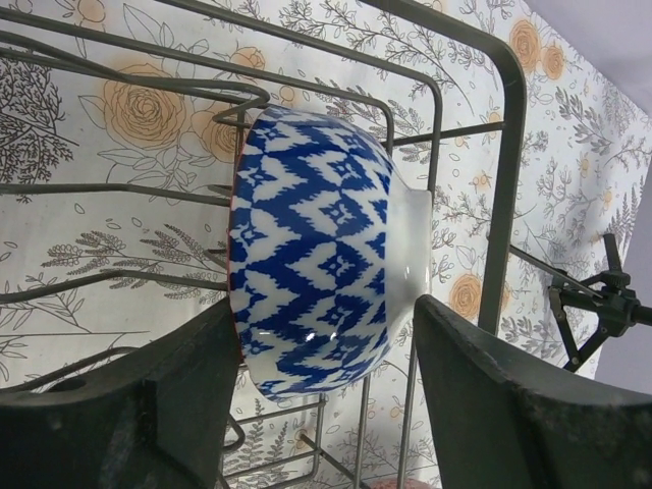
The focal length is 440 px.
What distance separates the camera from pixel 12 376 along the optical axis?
0.627 feet

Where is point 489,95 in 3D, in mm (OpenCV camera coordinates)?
(122, -111, 328)

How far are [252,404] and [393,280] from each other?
16.6 cm

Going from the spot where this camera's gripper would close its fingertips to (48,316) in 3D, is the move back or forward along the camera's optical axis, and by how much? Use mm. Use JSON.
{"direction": "forward", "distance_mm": 47}

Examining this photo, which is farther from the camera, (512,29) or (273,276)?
(512,29)

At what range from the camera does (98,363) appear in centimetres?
20.9

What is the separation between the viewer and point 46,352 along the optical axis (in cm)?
19.7

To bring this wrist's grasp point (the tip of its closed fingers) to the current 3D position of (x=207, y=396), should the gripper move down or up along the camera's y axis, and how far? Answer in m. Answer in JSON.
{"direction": "down", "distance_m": 0.018}

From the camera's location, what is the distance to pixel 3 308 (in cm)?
18.6

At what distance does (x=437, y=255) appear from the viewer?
322 millimetres

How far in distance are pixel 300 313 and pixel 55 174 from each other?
14.0 cm

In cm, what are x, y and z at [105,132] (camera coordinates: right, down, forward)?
(-9.9, -5.0, 19.8)

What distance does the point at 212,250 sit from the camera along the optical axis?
231 millimetres

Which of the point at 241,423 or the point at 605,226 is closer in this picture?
the point at 241,423

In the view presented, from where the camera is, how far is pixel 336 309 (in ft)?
0.393

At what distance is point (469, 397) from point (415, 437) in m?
0.273

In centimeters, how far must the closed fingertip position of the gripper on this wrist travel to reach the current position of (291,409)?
14.7

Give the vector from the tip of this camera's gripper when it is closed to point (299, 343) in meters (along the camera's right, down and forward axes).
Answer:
(-0.008, 0.007, -0.028)

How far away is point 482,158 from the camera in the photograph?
0.334 metres

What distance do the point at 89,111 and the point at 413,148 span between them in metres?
0.192

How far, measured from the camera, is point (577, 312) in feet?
1.441

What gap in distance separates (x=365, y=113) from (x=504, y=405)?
0.226 m

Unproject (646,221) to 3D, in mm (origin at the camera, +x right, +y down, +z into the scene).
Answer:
(382, -27, 516)

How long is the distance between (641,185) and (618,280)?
19.4cm

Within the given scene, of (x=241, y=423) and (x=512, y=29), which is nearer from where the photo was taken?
(x=241, y=423)

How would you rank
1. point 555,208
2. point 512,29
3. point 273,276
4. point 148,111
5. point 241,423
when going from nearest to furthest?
point 273,276 < point 148,111 < point 241,423 < point 512,29 < point 555,208

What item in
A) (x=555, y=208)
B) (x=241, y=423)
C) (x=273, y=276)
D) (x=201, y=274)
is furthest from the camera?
(x=555, y=208)
